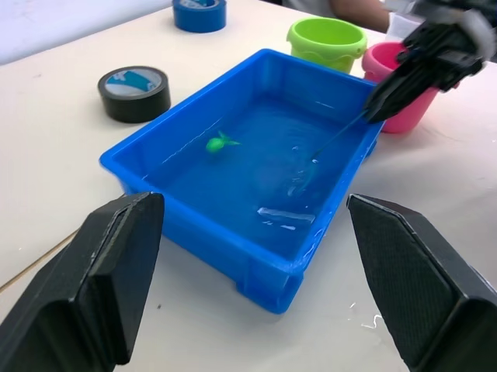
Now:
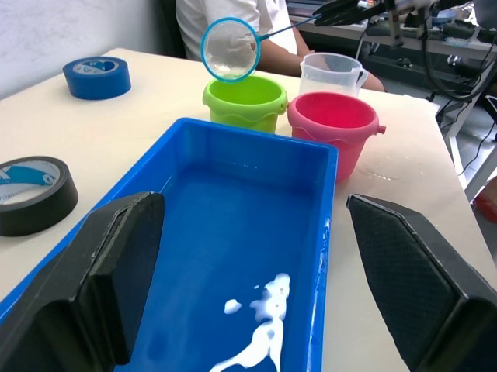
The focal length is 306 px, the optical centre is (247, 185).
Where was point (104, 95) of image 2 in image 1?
[202, 29]
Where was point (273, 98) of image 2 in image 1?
[352, 41]
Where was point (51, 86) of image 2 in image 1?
[160, 16]
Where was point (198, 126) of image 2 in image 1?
[277, 58]
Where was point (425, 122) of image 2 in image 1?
out of view
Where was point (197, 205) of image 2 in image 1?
[263, 127]
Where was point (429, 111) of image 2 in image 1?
out of view
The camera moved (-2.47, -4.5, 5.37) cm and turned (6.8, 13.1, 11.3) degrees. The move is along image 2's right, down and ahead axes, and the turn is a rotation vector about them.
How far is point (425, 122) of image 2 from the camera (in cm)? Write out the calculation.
In image 1: out of view, so can't triangulate
Depth by eye ≈ 55.9 cm
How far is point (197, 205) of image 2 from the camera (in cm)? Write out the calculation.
In image 1: (263, 127)
Lens distortion: small
Without the rotation = (263, 127) rotated by (-6.8, -13.1, -11.3) degrees = (185, 168)
Disparity in y = 168 − 205 = -37 px
Pixels from centre = 168 − 185 = -17 px
Depth = (focal length × move down − pixels from centre × move ahead) / disparity = (306 × (-4.5) − (-17) × 5.37) / (-37) = (-1377 − (-91.29)) / (-37) = -1285.71 / (-37) = 34.7 cm
